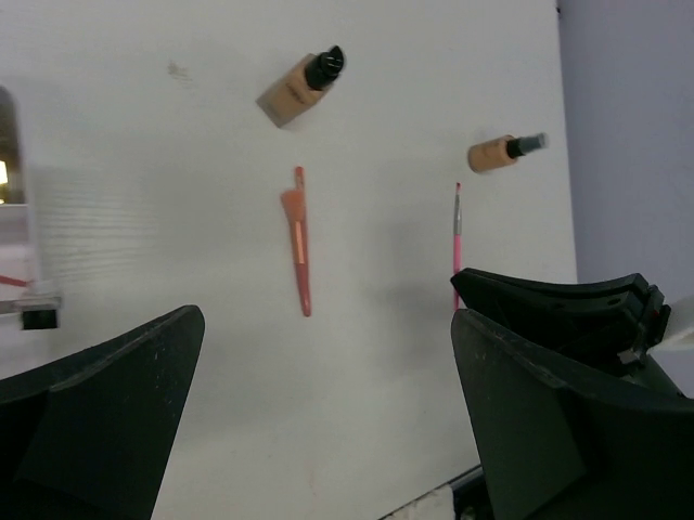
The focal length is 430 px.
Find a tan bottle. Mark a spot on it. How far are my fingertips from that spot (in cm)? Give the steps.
Where the fingertips would meet: pixel (326, 314), depth ~ 14.9 cm
Tan bottle: pixel (305, 86), depth ~ 32.7 cm
Ahead = object depth - fingertip depth = 32.7 - 14.9 = 17.8 cm
Right of the fingertips ~ -2.3 cm
Down from the fingertips ~ -15.7 cm
Total distance = sqrt(ahead**2 + right**2 + down**2) = sqrt(17.8**2 + (-2.3)**2 + (-15.7)**2) = 23.8 cm
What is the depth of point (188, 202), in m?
0.34
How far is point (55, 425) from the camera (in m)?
0.07
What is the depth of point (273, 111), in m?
0.37
